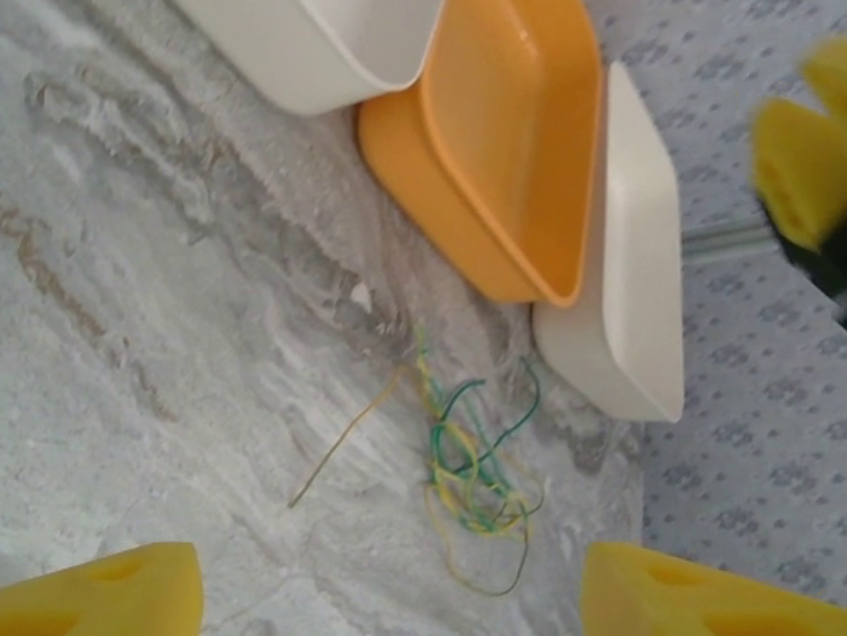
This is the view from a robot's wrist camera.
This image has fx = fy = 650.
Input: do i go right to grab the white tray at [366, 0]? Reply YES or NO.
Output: NO
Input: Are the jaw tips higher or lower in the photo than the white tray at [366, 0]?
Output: The jaw tips are lower in the photo.
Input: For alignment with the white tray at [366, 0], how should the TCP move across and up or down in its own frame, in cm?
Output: Move the gripper 1.6 centimetres left and 8.9 centimetres up.
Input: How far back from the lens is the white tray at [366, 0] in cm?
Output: The depth is 44.5 centimetres.
